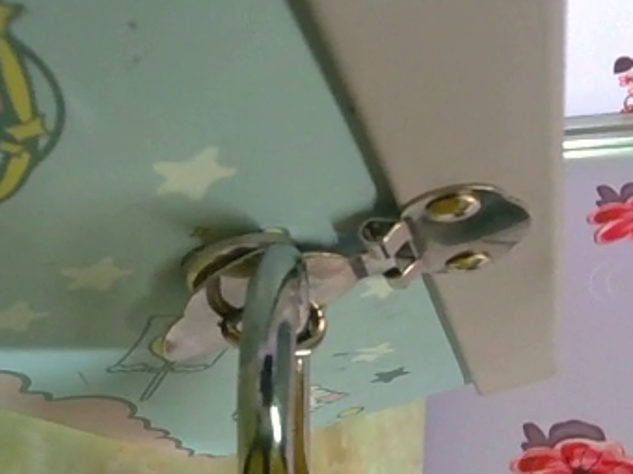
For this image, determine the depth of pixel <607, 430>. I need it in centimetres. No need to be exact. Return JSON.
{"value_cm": 69}
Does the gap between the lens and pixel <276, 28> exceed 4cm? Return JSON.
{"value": true}
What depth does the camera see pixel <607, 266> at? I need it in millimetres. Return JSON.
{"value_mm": 770}
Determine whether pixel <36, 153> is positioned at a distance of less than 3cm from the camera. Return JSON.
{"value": false}
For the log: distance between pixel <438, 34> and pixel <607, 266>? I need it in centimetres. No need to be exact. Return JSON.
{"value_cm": 76}
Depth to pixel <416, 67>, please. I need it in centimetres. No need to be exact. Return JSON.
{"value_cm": 7}
